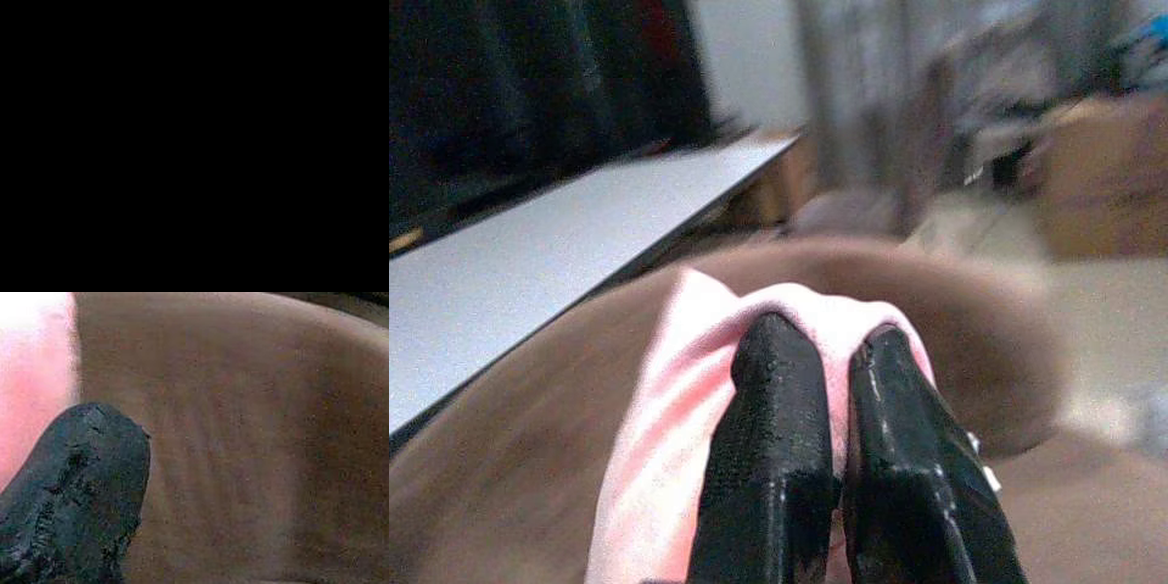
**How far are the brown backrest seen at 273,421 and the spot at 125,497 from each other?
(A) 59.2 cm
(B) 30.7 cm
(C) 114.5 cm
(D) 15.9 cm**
(A) 59.2 cm

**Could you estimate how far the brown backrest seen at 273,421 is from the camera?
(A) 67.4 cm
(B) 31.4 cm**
(A) 67.4 cm

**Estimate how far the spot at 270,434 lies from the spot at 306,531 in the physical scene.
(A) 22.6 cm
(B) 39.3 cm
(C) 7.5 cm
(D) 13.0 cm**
(D) 13.0 cm

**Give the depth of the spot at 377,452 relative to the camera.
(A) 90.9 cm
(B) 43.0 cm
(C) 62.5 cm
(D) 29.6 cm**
(C) 62.5 cm

